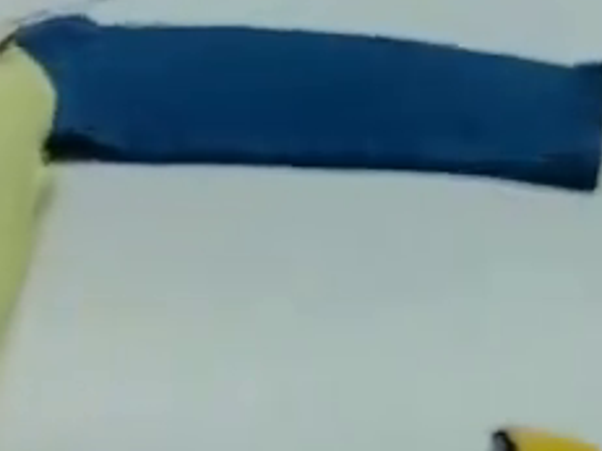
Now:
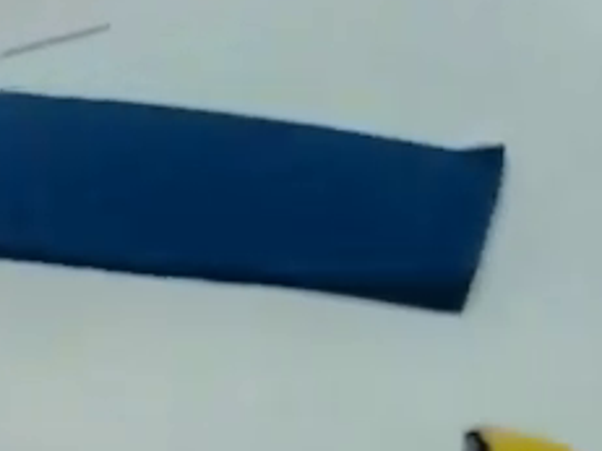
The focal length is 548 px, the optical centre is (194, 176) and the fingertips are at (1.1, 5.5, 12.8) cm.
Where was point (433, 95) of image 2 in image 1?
[532, 25]
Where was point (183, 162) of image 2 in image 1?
[316, 73]
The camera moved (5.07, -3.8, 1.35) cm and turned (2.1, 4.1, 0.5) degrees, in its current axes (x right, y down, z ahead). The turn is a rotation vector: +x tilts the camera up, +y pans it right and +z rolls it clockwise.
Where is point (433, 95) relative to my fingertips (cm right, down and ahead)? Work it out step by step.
Match in image 1: (532, 25)
Lens distortion: too large to triangulate
Depth by eye ≈ 27.3 cm
Right of the camera ≈ 12.9 cm
Down from the camera ≈ -4.4 cm
Offset = (right, down, depth) - fingertips = (12.9, -4.4, 27.3) - (1.1, 5.5, 12.8) = (11.8, -9.9, 14.5) cm
Between the fingers? no
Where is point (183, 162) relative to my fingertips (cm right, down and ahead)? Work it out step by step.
Match in image 1: (316, 73)
Lens distortion: small
Corrected for the turn = (316, 73) rotated by (-2.1, -4.1, -0.5) degrees = (274, 94)
Disparity in x = 274 - 183 = 91 px
Pixels from centre = 274 - 194 = 80 px
Depth = (focal length * move right - pixels from centre * move ahead) / disparity = (548 * 5.07 - 80 * 1.35) / 91 = (2778.36 - 108) / 91 = 2670.36 / 91 = 29.3 cm
Right of the camera = (x - centre x) * depth / focal length = (183 - 194) * 29.3 / 548 = -0.6 cm
Down from the camera = (y - centre y) * depth / focal length = (162 - 176) * 29.3 / 548 = -0.7 cm
Offset = (right, down, depth) - fingertips = (-0.6, -0.7, 29.3) - (1.1, 5.5, 12.8) = (-1.7, -6.2, 16.5) cm
Between the fingers? no
